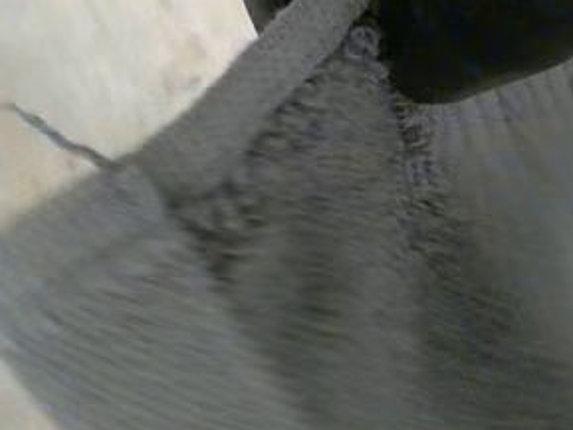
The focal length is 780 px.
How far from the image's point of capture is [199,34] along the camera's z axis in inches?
26.57

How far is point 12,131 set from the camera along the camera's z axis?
0.66 meters

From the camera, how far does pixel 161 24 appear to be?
2.226ft

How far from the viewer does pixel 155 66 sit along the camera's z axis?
2.189ft
